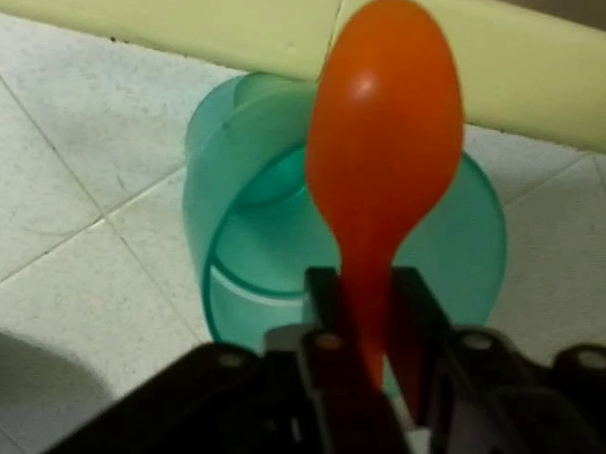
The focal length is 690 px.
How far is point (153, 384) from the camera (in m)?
0.114
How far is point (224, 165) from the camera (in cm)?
18.9
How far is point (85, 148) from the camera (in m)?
0.300
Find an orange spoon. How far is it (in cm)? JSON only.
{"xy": [385, 133], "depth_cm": 14.6}
